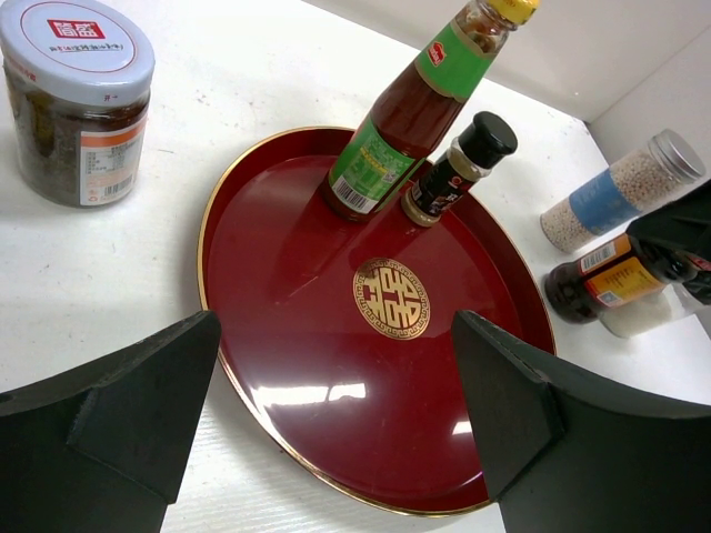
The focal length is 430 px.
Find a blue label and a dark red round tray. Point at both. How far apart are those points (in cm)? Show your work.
Blue label: at (601, 208), depth ≈ 45.3 cm
Dark red round tray: at (334, 308), depth ≈ 30.5 cm
Difference across the image ≈ 29.2 cm
Depth difference = 45.3 - 30.5 = 14.8 cm
Straight-line distance = √(difference across the image² + depth difference²) = √(29.2² + 14.8²) = 32.7 cm
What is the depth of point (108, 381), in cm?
8.5
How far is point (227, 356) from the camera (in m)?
0.244
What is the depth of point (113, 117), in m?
0.206
